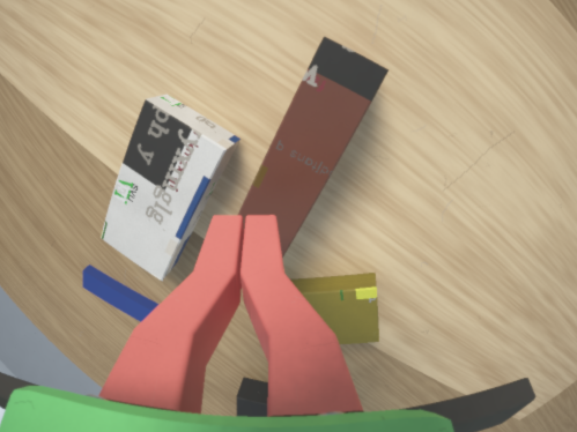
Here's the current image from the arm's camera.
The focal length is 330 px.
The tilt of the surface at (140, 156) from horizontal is 0°.
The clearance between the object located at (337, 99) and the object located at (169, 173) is 17 mm.
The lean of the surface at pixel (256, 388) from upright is 0°.
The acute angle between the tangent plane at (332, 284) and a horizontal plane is 89°.
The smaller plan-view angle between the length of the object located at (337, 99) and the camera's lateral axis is 64°.
